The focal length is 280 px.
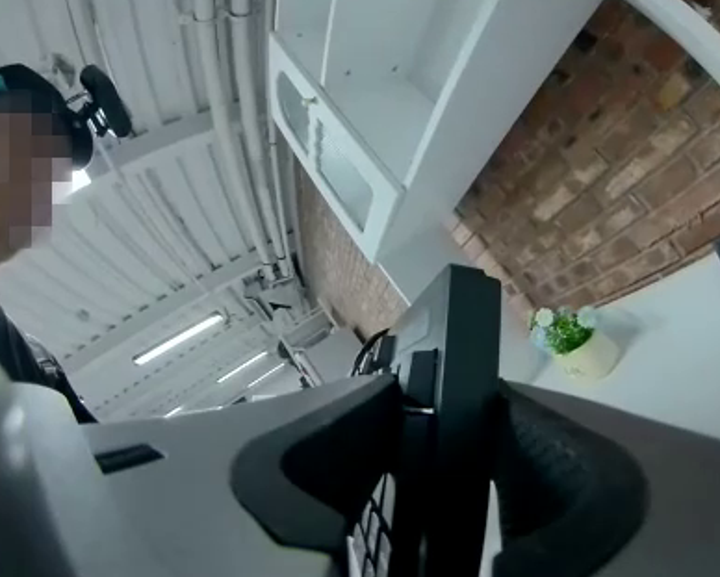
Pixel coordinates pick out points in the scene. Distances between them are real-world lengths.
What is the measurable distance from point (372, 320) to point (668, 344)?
2066mm

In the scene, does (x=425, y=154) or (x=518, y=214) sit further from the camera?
(x=518, y=214)

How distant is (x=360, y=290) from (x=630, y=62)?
6.573 ft

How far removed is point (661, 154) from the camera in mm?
261

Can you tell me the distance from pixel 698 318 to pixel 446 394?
1.787 feet

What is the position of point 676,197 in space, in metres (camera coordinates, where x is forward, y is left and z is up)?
(0.271, -0.541, 0.141)

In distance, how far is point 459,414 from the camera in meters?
0.094

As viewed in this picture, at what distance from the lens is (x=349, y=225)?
73.9 cm

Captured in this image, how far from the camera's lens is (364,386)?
4.07 inches

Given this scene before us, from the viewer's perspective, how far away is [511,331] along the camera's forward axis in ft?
2.315

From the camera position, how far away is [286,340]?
3.364 meters

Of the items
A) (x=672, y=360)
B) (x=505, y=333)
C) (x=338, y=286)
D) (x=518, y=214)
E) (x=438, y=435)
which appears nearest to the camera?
(x=438, y=435)

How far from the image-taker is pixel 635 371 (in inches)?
13.09

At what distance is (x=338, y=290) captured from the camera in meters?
2.778

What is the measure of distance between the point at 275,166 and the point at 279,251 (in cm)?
124.3

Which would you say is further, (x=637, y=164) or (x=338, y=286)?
(x=338, y=286)

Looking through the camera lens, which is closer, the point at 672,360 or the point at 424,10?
the point at 672,360

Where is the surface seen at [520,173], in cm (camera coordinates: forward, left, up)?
(54.5, -36.8, 26.8)

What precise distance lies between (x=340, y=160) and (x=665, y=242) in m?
0.727

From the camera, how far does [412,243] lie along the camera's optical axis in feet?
2.519

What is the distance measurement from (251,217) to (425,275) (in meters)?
1.996

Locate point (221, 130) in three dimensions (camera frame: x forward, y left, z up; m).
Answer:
(1.479, 0.846, 0.857)

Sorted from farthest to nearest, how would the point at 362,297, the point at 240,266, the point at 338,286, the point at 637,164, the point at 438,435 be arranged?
the point at 240,266 > the point at 338,286 > the point at 362,297 > the point at 637,164 > the point at 438,435
